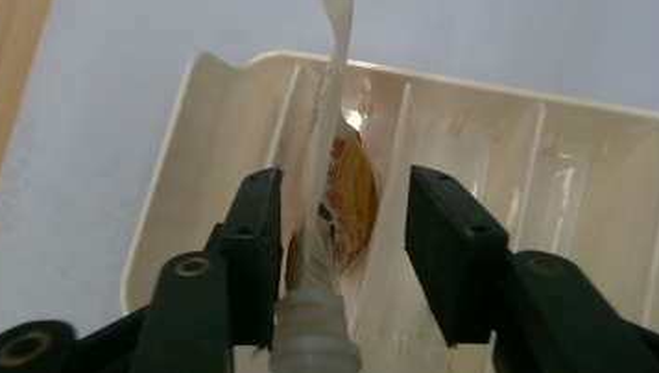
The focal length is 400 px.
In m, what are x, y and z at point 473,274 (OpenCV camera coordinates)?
(0.027, 0.016, 0.076)

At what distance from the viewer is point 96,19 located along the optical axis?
0.28m

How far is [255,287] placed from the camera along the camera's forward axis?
7.4 centimetres

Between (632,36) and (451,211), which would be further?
(632,36)

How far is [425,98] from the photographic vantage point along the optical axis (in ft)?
0.68

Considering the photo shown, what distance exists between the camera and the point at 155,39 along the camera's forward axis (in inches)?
10.70

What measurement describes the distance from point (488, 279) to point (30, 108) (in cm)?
33.9

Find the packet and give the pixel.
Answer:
(355, 191)

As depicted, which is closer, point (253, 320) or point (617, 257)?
point (253, 320)

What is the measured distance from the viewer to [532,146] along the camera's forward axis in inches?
6.99

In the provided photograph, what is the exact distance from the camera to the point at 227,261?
0.239 ft

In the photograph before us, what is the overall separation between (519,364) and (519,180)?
136 mm

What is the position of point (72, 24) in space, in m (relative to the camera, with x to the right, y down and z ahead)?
(-0.193, -0.122, 0.285)

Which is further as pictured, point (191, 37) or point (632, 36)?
point (191, 37)

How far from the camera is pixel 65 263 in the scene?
269 millimetres

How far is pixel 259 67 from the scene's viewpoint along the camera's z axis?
0.20 metres

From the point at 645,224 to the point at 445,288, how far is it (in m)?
0.14
